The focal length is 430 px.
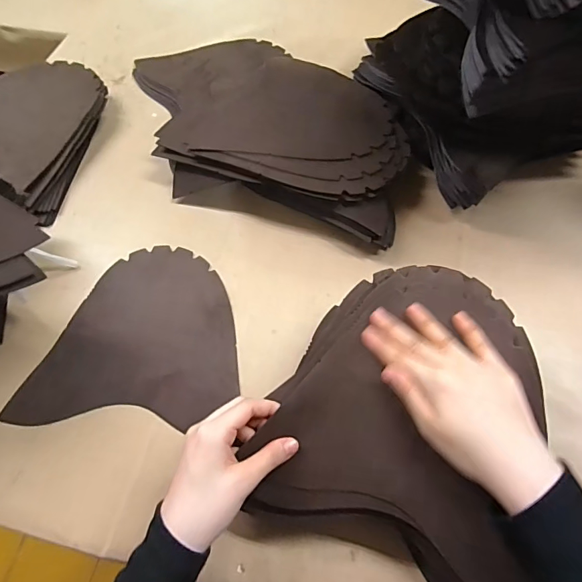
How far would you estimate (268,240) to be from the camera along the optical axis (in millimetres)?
564

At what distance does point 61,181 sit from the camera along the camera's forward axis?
59.3cm

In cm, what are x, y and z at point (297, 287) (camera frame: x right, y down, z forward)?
(0.8, -0.6, 53.7)

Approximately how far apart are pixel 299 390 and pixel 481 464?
0.510 ft

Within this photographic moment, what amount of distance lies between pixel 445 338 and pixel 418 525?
5.99 inches

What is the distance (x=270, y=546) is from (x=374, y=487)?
0.391 feet

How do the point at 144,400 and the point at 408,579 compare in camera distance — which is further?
the point at 144,400

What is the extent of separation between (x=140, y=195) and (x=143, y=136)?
113 millimetres

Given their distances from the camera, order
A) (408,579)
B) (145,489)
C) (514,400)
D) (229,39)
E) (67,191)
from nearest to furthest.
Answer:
1. (514,400)
2. (408,579)
3. (145,489)
4. (67,191)
5. (229,39)

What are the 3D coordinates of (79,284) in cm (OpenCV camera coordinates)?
(-26.0, -1.0, 54.0)

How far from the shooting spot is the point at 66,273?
0.55 m

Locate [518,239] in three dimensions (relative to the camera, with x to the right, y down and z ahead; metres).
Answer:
(0.286, -0.066, 0.530)

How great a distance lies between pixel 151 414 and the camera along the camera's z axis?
471 millimetres

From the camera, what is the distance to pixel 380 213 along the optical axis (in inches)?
20.36

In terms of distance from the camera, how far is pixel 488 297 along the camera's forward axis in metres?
0.41

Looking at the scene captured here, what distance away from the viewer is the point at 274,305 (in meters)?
0.53

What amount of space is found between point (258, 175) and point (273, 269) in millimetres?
119

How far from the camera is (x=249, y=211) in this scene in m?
0.57

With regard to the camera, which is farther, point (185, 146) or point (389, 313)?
point (185, 146)

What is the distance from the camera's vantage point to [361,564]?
1.343 feet

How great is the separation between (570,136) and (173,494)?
59.1cm

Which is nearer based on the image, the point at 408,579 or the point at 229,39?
the point at 408,579

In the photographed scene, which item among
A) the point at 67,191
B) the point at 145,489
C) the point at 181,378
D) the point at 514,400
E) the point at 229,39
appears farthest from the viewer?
the point at 229,39
